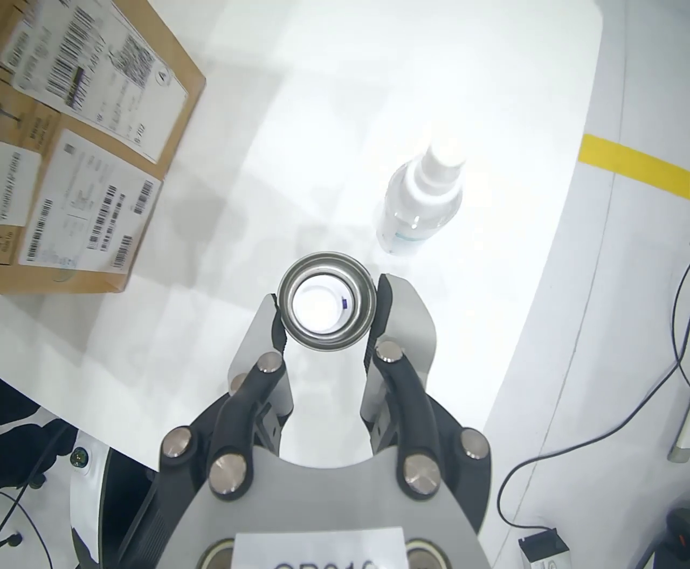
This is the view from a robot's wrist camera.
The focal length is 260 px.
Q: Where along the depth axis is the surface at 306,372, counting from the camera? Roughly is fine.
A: Around 24 cm.
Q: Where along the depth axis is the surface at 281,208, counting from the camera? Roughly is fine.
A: Around 24 cm.
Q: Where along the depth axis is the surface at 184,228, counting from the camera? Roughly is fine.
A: Around 25 cm.
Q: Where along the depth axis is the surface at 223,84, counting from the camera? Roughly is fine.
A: Around 25 cm.
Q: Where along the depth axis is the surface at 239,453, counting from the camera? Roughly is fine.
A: Around 6 cm.
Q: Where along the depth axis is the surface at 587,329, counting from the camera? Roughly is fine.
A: Around 72 cm.
